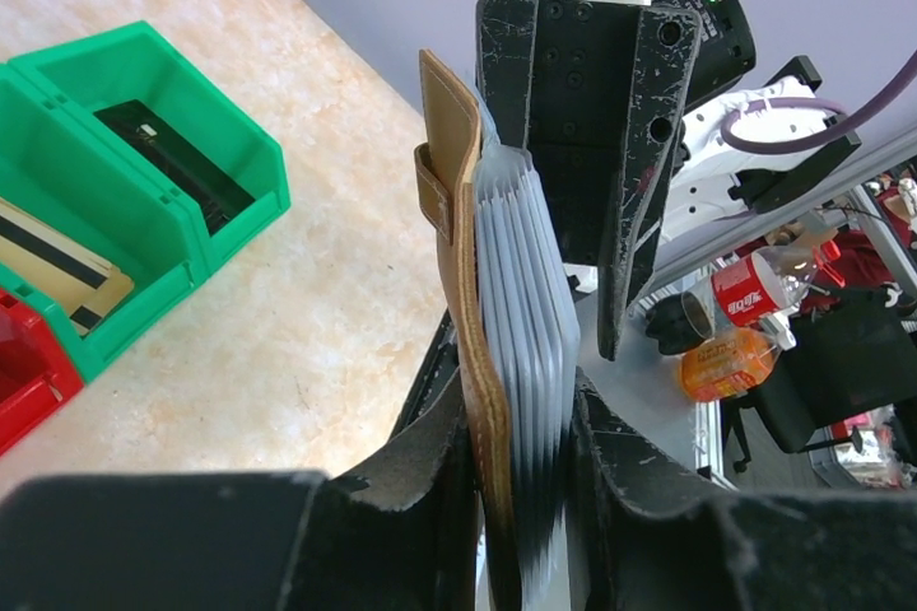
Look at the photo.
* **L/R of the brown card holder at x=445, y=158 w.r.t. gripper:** Left.
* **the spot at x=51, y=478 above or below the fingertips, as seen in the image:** Below.
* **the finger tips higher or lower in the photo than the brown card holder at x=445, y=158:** Lower.
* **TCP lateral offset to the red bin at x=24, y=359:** Left by 30.4 cm.
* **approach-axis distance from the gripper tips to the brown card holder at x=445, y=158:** 1.8 cm.
